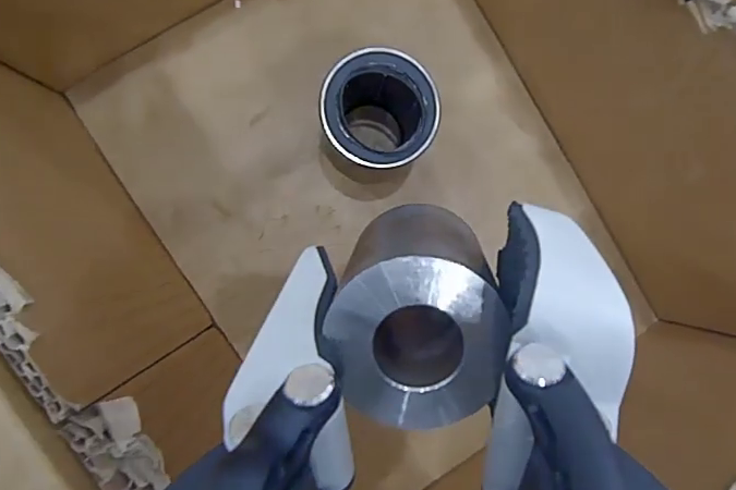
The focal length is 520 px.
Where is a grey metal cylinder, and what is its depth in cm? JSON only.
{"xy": [418, 341], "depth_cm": 10.3}
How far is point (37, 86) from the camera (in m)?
0.238
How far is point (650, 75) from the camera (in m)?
0.205
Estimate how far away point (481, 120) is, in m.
0.296
